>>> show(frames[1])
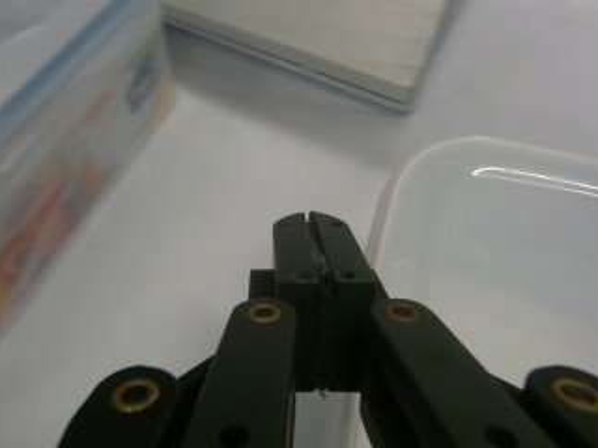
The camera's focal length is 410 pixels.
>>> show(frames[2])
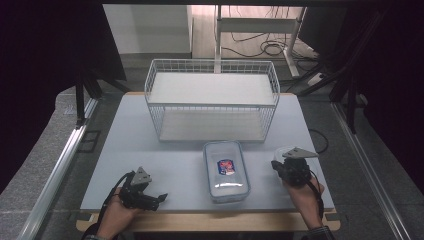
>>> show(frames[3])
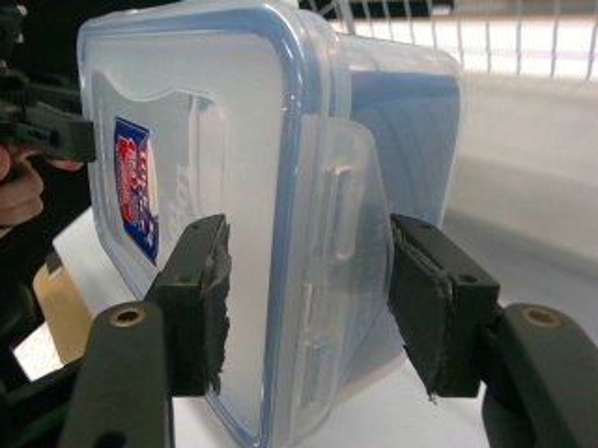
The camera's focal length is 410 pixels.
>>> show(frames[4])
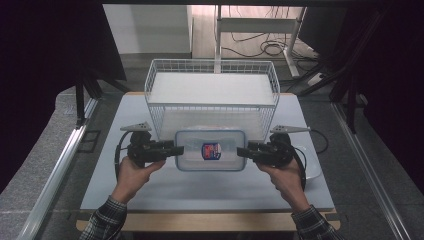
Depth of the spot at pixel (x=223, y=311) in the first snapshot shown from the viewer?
159 mm.
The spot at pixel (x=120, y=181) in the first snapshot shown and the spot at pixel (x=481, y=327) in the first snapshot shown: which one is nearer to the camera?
The spot at pixel (x=481, y=327) in the first snapshot shown.
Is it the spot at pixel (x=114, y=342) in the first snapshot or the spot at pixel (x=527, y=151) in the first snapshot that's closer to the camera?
The spot at pixel (x=114, y=342) in the first snapshot.
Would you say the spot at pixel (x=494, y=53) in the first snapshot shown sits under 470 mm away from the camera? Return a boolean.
True
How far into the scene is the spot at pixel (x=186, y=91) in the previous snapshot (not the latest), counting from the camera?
132 mm.
